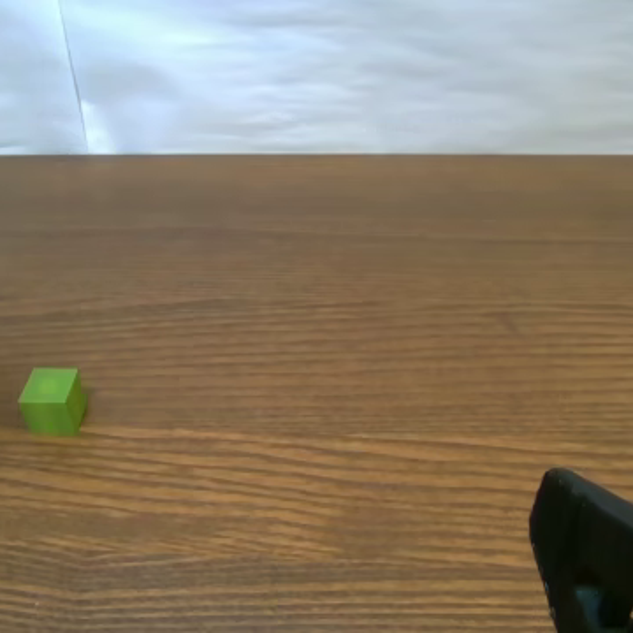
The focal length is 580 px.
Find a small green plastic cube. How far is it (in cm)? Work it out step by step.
Pixel: (51, 401)
Endpoints: (20, 401), (85, 401)
Size in pixels = 85 - 20 = 65 px
True size ≈ 3.5 cm
Distance = focal length * true size / size in pixels = 580 * 3.5 / 65 = 31.2 cm
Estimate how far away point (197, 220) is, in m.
0.518
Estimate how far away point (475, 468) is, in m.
0.297
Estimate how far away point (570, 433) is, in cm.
31.4
